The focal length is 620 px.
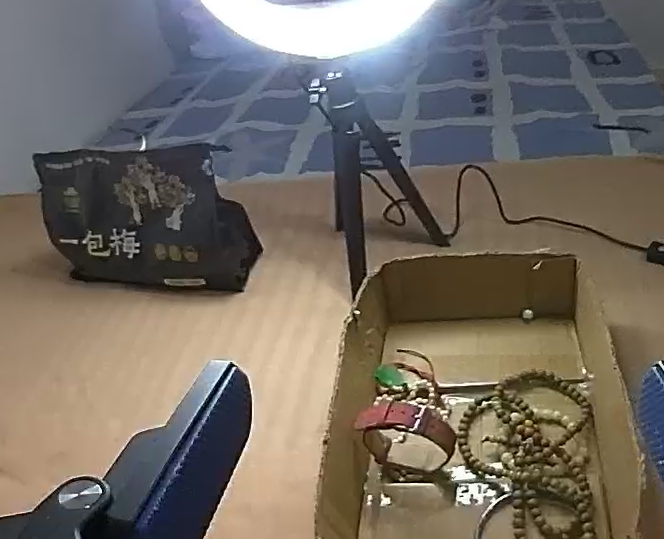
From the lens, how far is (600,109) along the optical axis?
81.6cm

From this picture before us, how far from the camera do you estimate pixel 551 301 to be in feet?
1.556

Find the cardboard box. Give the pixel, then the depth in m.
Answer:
(359, 441), 0.401 m

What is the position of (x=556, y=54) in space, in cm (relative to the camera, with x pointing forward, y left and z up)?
(104.0, -41.1, 39.9)

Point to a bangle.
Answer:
(494,526)

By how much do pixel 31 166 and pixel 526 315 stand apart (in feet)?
2.724

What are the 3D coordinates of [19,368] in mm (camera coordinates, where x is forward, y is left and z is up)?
(560, 318, -104)

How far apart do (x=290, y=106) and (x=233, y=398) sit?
92.7 centimetres

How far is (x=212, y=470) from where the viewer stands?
0.338 feet

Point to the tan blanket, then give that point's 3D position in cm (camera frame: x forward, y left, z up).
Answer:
[9,421], at (50.1, 30.1, -14.3)

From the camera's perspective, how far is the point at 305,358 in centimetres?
51.3

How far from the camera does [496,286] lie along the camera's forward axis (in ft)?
1.575

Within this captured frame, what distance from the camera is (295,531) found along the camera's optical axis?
380mm

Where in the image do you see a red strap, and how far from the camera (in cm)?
[409,426], 36.0 cm

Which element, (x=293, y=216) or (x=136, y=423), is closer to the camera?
(x=136, y=423)

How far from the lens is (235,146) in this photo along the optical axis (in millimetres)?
895

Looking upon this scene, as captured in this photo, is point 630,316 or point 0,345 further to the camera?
point 0,345

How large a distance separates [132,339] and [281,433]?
20.1 centimetres

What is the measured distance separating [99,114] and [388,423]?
966mm

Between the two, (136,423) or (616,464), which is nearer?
(616,464)

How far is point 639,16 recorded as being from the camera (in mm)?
1481
